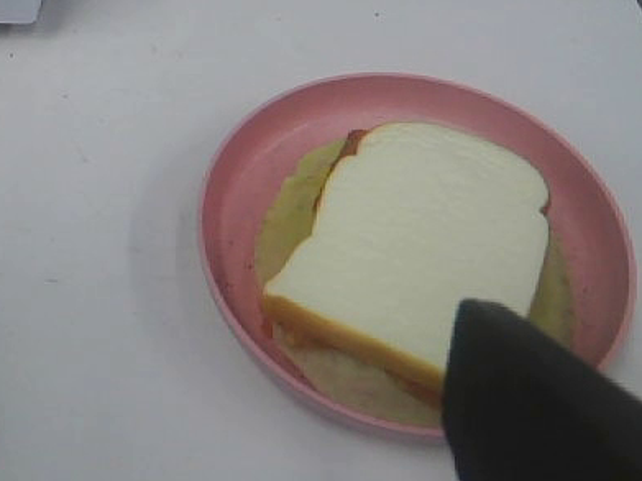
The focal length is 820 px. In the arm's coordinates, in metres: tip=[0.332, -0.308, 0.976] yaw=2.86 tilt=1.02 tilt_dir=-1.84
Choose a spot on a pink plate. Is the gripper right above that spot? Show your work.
Pink plate: pixel (242, 173)
Spot straight below the gripper: below the image
Error right in the image: about 0.020 m
Error up in the image: about 0.208 m
Image right, in the arm's axes = (cos(yaw), sin(yaw)) = (cos(2.86), sin(2.86)) = (-0.961, 0.278)
Image up, in the arm's axes = (-sin(yaw), cos(yaw)) = (-0.278, -0.961)
Move = error right * image right + error up * image up = 0.020 * (-0.961, 0.278) + 0.208 * (-0.278, -0.961) = (-0.077, -0.194) m
Goal = tip + move = (0.332, -0.308) + (-0.077, -0.194) = (0.255, -0.502) m
Distance to move = sqrt((-0.077)^2 + (-0.194)^2) = 0.209 m
Lined up (within 0.02 m)? 0.209 >= 0.02, so no
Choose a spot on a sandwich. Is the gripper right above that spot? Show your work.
Sandwich: pixel (412, 247)
Spot straight below the gripper: below the image
Error right in the image: about 0.092 m
Error up in the image: about 0.138 m
Image right, in the arm's axes = (cos(yaw), sin(yaw)) = (cos(2.86), sin(2.86)) = (-0.961, 0.278)
Image up, in the arm's axes = (-sin(yaw), cos(yaw)) = (-0.278, -0.961)
Move = error right * image right + error up * image up = 0.092 * (-0.961, 0.278) + 0.138 * (-0.278, -0.961) = (-0.127, -0.107) m
Goal = tip + move = (0.332, -0.308) + (-0.127, -0.107) = (0.205, -0.415) m
Distance to move = sqrt((-0.127)^2 + (-0.107)^2) = 0.166 m
Lined up (within 0.02 m)? 0.166 >= 0.02, so no
